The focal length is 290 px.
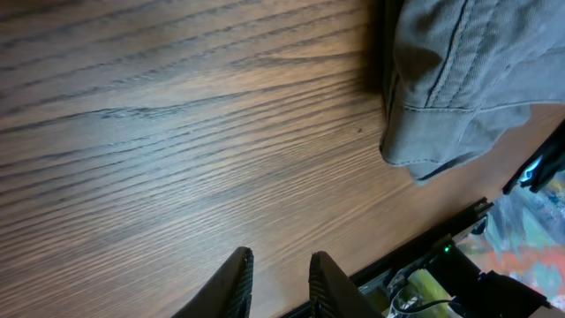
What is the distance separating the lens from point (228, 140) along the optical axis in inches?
5.49

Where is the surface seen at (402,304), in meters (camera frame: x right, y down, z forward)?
(0.196, 0.239, 0.471)

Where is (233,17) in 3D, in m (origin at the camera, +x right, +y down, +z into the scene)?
(-0.018, -0.051, 0.103)

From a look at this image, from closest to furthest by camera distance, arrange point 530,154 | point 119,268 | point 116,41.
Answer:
point 116,41
point 119,268
point 530,154

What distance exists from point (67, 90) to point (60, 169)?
3.4 centimetres

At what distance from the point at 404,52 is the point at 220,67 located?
7.8cm

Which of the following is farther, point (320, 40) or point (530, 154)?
point (530, 154)

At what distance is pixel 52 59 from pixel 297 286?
31.9cm

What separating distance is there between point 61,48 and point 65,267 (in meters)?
0.112

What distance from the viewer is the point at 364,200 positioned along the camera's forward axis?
0.874ft

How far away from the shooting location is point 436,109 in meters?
0.136

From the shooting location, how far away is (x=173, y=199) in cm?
14.7

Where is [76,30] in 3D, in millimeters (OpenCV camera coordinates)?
(-61, -38, 83)

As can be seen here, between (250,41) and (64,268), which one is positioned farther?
(64,268)

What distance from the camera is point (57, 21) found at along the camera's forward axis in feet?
0.263

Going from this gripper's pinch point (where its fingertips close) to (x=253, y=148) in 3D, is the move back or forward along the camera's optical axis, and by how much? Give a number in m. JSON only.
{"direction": "forward", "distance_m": 0.056}

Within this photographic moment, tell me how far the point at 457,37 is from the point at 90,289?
22.2 centimetres

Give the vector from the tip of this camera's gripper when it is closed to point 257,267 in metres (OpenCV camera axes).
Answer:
(-0.022, 0.059, 0.153)

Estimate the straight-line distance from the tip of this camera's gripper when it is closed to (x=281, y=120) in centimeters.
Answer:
7.5

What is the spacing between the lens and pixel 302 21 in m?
0.117

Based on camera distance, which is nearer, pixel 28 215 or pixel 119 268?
pixel 28 215

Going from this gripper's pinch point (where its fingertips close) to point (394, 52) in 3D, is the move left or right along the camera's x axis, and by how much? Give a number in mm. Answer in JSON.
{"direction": "right", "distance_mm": 50}

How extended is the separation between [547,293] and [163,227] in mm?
1281

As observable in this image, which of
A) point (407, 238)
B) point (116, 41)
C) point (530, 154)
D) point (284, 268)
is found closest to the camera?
point (116, 41)

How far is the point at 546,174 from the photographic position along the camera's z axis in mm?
496

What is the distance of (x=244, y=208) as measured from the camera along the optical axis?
181 mm

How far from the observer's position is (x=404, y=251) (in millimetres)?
459
